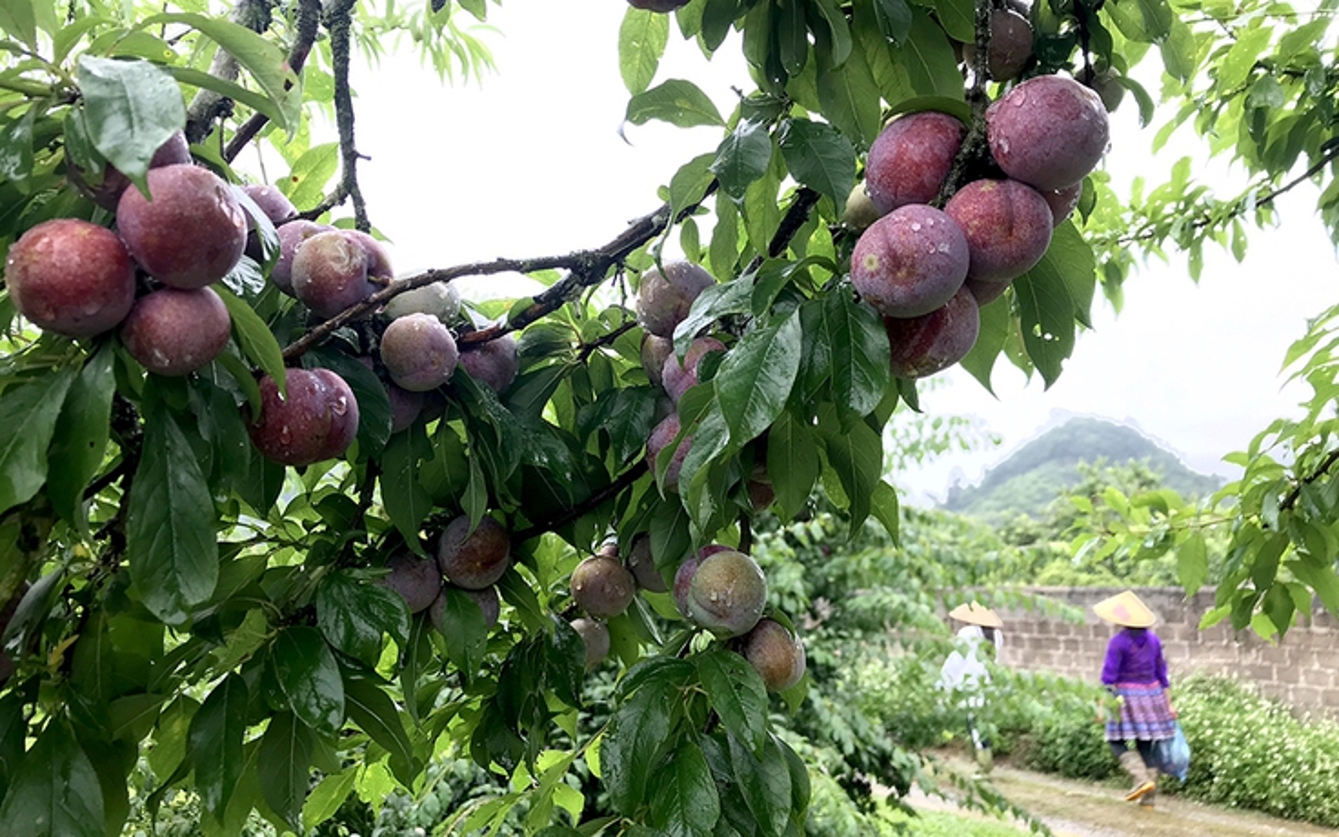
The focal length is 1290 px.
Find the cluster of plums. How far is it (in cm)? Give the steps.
Position in the image: (976, 219)
Opposite edges: (885, 324), (1074, 80)
Size in pixels = √((1074 − 885)² + (324 − 80)²) = 309 px
True size ≈ 11.7 cm
Depth = focal length × true size ÷ size in pixels = 1290 × 11.7 ÷ 309 = 48.8 cm
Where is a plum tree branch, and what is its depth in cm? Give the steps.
Position in the image: (539, 302)
Opposite edges: (284, 350), (714, 190)
Size in pixels = √((714 − 284)² + (350 − 190)²) = 459 px
True size ≈ 25.0 cm
Depth = focal length × true size ÷ size in pixels = 1290 × 25.0 ÷ 459 = 70.3 cm
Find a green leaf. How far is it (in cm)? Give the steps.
Position in the image: (171, 523)
Opposite edges: (162, 406), (177, 623)
Size in pixels = √((177 − 162)² + (623 − 406)²) = 218 px
True size ≈ 8.1 cm
Depth = focal length × true size ÷ size in pixels = 1290 × 8.1 ÷ 218 = 47.9 cm
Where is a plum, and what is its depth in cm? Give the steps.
Position in the image: (182, 226)
Opposite edges: (120, 197), (241, 255)
Size in pixels = √((241 − 120)² + (255 − 197)²) = 134 px
True size ≈ 4.7 cm
Depth = focal length × true size ÷ size in pixels = 1290 × 4.7 ÷ 134 = 45.2 cm
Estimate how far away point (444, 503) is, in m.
0.687
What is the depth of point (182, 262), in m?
0.453
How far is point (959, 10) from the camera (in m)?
0.562
